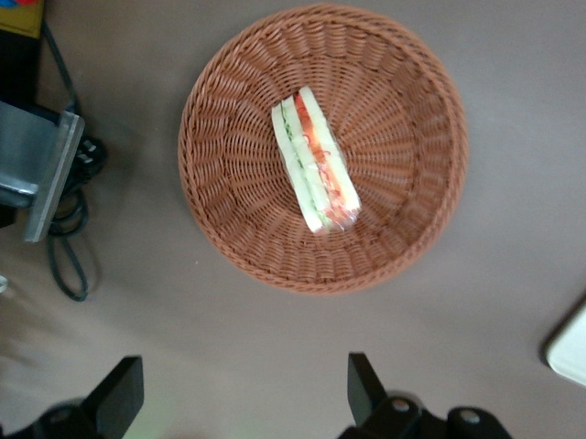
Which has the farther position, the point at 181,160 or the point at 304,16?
the point at 181,160

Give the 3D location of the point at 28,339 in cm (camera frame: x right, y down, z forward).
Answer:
(-39.4, 17.1, 52.2)

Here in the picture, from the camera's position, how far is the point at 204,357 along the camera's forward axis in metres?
0.511

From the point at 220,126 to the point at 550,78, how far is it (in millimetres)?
353

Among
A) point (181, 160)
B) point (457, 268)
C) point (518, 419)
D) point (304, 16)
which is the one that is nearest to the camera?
point (304, 16)

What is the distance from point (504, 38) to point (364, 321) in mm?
360

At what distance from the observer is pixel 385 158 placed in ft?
1.279

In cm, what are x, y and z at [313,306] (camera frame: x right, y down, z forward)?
(2.4, 11.0, 47.2)

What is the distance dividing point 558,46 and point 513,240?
212 millimetres

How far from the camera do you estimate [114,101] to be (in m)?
0.407

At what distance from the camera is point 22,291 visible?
49.7 centimetres

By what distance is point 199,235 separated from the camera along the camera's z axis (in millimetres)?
452

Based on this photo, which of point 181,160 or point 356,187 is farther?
point 356,187

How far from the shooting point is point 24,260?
48.1 centimetres

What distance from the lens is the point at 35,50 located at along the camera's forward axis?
1.257 feet

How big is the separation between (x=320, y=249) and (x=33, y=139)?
1.067 ft

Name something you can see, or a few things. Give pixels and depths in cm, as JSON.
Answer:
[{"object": "basket", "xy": [431, 110], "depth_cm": 34.9}, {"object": "sandwich", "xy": [314, 160], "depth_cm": 31.9}]

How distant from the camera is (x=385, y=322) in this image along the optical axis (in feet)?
1.550
